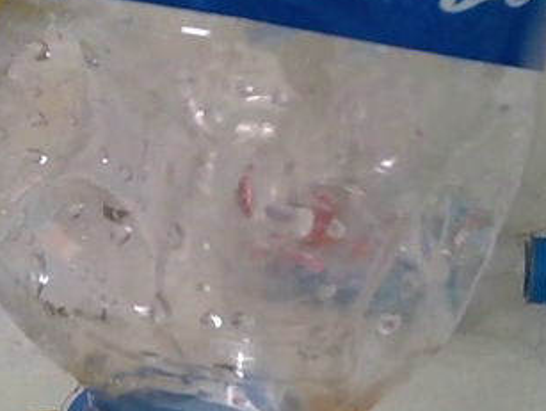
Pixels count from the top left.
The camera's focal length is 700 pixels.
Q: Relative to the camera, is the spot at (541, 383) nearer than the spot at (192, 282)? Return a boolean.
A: False
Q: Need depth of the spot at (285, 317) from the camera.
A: Around 6.6 cm
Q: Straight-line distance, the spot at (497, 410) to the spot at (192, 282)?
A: Around 28.7 cm
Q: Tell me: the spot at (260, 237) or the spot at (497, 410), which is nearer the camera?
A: The spot at (260, 237)
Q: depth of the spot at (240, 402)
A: Around 6.5 cm
